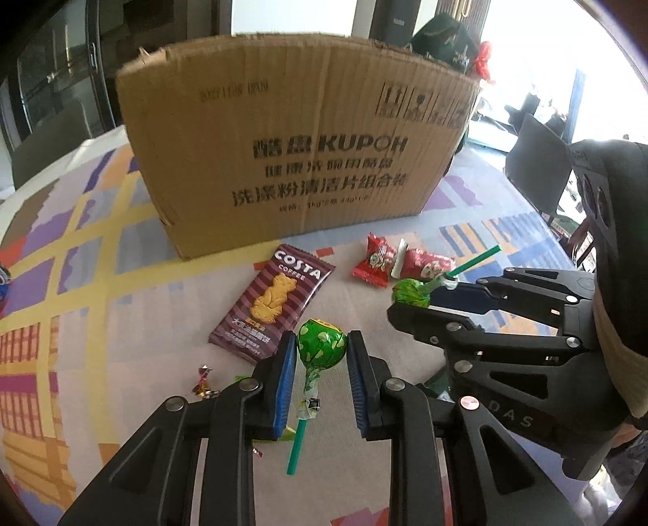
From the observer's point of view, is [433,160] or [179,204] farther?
[433,160]

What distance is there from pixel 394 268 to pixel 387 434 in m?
0.135

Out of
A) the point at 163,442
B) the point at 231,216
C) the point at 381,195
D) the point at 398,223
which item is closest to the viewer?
the point at 163,442

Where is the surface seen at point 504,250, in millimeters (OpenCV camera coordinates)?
(215, -29, 233)

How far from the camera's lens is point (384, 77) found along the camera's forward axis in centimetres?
10.0

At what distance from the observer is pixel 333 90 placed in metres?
0.102

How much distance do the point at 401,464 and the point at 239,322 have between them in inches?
4.93

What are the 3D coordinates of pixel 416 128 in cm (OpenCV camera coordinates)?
(6.4, -9.9, 13.7)

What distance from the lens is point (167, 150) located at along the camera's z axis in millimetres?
98

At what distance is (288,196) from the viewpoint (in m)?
0.161

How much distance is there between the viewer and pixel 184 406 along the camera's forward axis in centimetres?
6.4

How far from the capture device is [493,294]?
4.94 inches

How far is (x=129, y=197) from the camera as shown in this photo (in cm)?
21.5

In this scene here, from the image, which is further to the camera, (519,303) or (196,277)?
(196,277)

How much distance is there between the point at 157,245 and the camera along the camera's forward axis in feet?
0.601

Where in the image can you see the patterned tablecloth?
[81,308]

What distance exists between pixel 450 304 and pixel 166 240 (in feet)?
0.750

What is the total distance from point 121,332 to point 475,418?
0.695 ft
